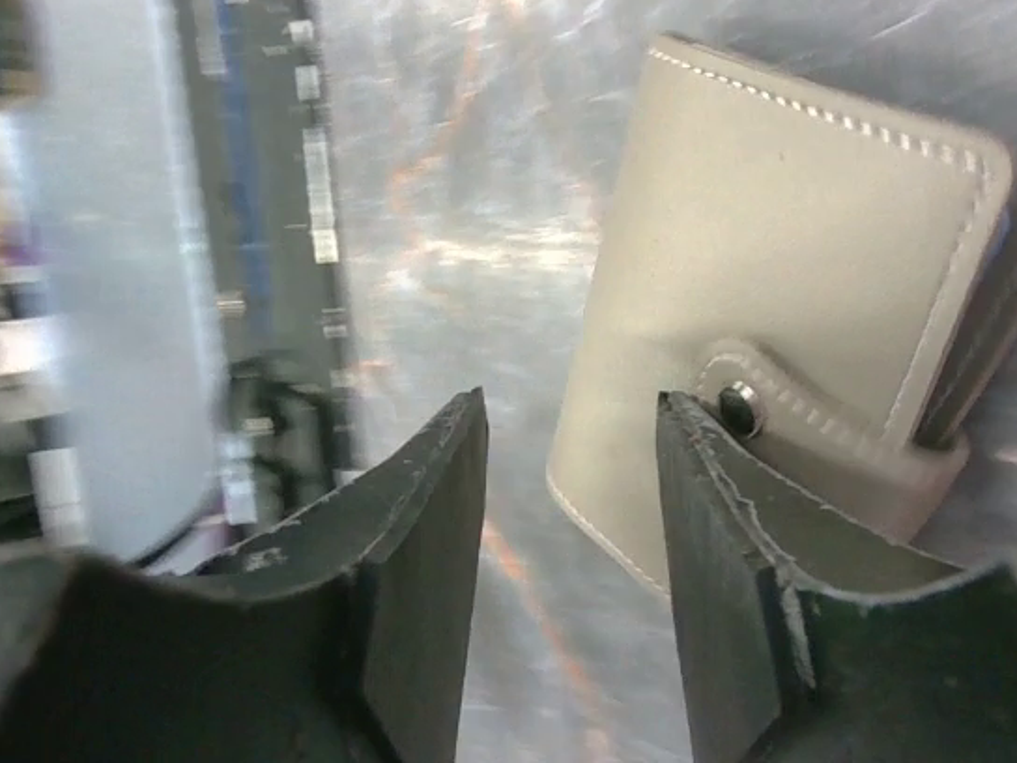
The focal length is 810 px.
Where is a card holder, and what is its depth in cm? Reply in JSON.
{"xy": [812, 202], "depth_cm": 12.2}
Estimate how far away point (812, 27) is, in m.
0.143
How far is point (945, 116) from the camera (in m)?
0.129
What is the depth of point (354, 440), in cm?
29.7
